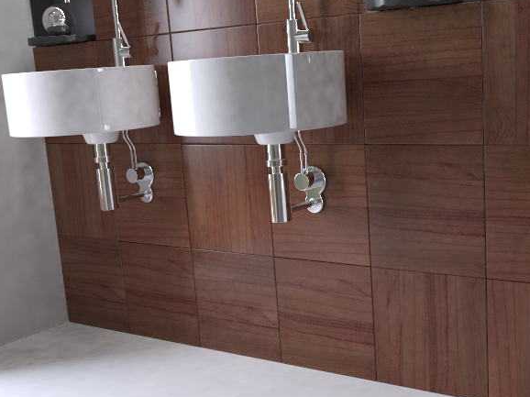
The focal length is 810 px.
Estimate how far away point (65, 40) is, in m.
2.591
